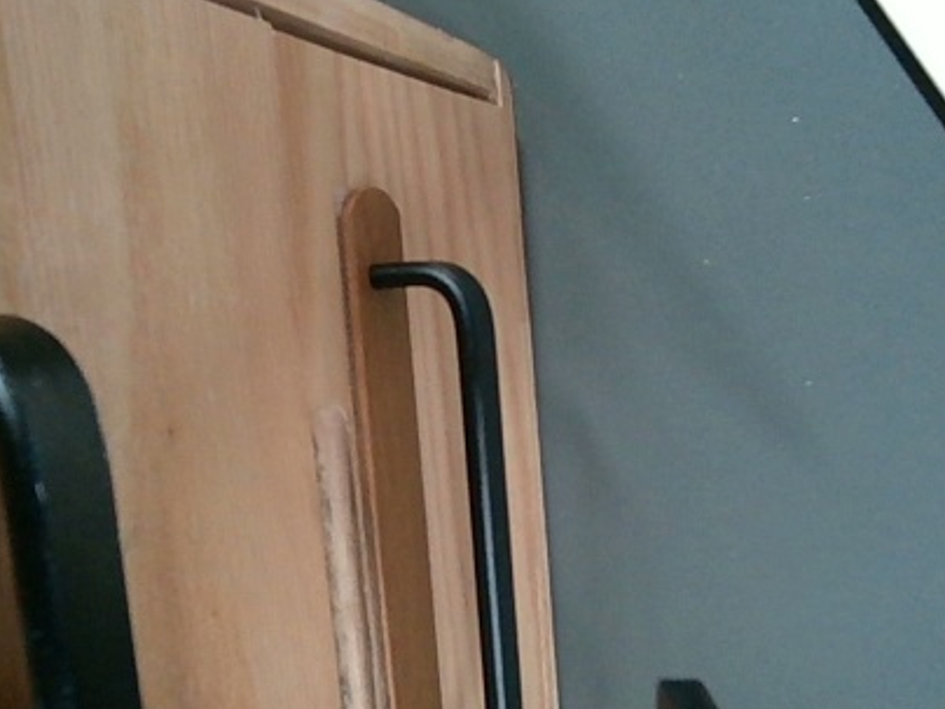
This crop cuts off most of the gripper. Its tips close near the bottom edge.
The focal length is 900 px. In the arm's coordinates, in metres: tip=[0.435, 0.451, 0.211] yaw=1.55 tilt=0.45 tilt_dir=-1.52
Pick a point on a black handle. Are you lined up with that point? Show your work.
Black handle: pixel (19, 375)
Going straight down, the gripper lands at: (669, 431)
Error right in the picture ≈ -0.022 m
Error up in the picture ≈ 0.063 m
Picture right, in the arm's axes = (cos(yaw), sin(yaw)) = (cos(1.55), sin(1.55)) = (0.021, 1.000)
Picture up, in the arm's axes = (-sin(yaw), cos(yaw)) = (-1.000, 0.021)
Move = error right · picture right + error up · picture up = -0.022 · (0.021, 1.000) + 0.063 · (-1.000, 0.021) = (-0.063, -0.021) m
New position = tip + move = (0.435, 0.451) + (-0.063, -0.021) = (0.372, 0.430) m
Distance to move = √((-0.063)² + (-0.021)²) = 0.066 m
Lined up (within 0.02 m)? 0.066 ≥ 0.02, so no
